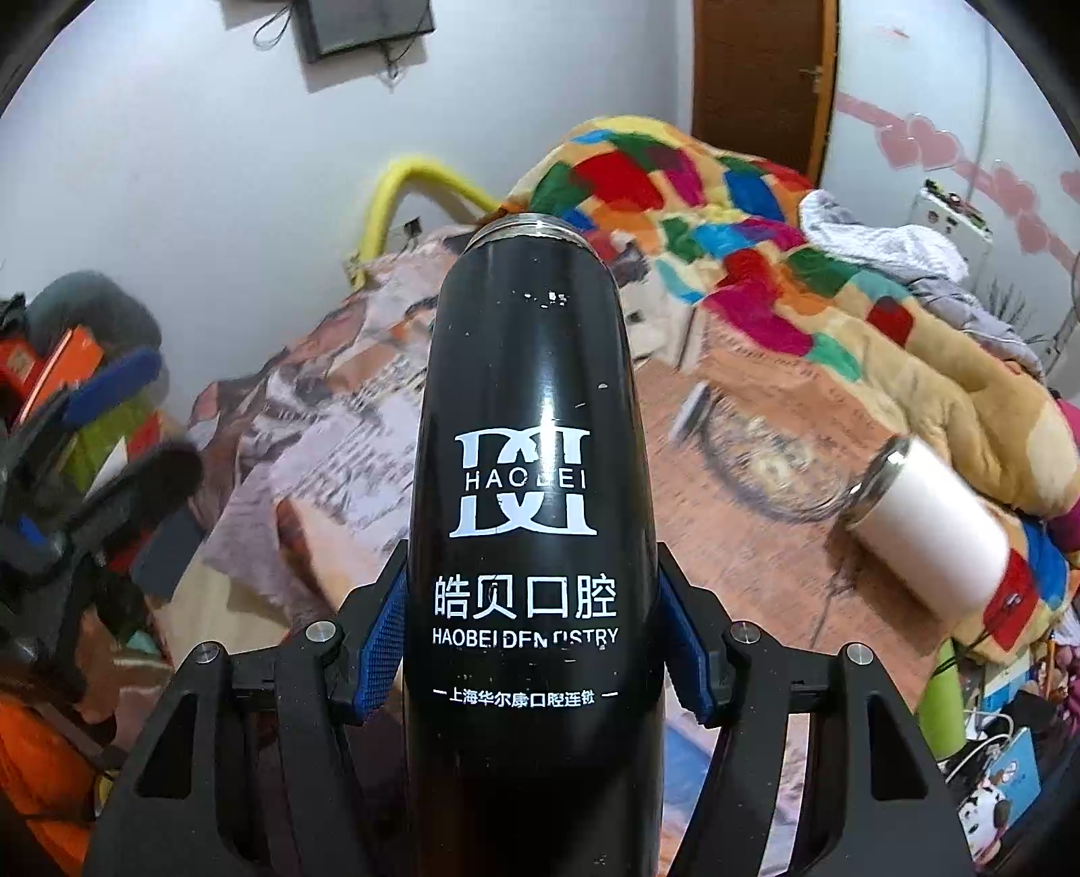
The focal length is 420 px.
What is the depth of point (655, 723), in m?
0.07
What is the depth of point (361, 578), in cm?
28.6
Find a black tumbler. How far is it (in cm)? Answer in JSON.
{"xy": [534, 668], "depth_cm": 6.3}
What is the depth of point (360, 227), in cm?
114.5
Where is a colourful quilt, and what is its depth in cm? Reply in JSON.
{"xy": [710, 217], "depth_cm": 68.8}
